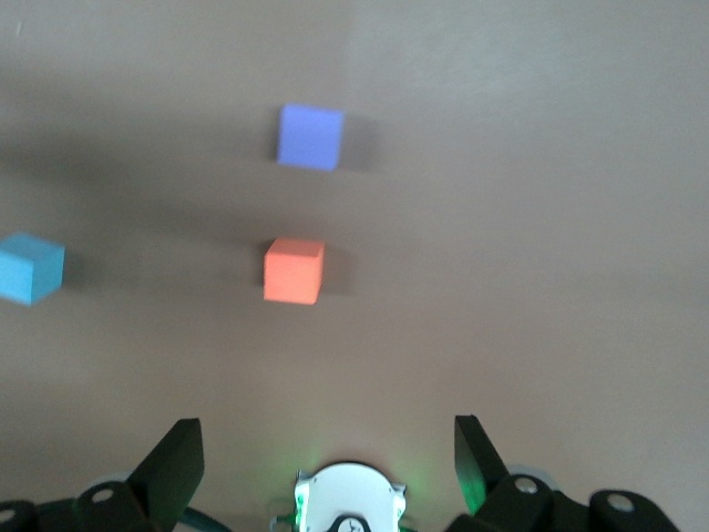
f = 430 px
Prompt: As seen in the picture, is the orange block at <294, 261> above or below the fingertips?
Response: above

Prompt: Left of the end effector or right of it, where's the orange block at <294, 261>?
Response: left

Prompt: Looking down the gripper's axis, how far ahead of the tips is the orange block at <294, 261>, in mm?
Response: about 352 millimetres

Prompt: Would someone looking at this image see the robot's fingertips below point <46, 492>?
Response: no

